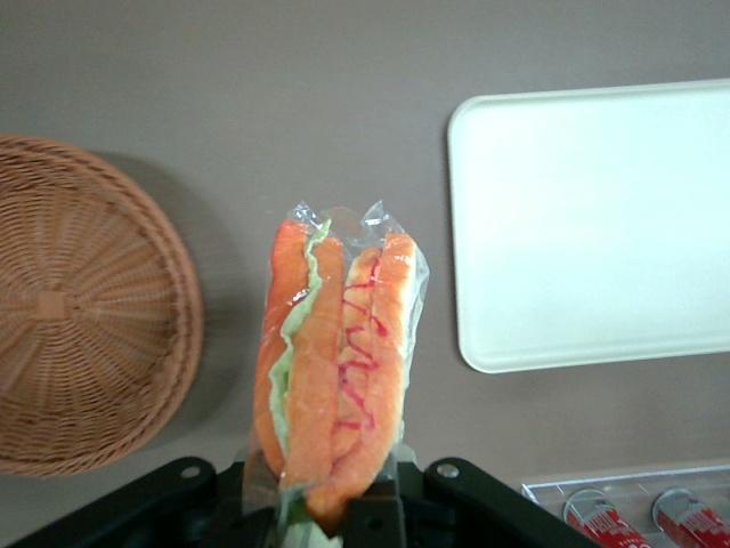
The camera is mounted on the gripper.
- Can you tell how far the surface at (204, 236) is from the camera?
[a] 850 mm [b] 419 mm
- b
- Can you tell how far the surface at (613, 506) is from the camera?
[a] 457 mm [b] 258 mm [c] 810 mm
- a
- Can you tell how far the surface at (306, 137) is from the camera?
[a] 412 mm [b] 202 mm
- a
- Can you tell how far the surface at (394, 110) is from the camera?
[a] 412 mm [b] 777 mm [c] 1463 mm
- a
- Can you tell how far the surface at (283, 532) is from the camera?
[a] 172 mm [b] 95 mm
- b
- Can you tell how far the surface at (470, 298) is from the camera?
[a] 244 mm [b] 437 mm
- b
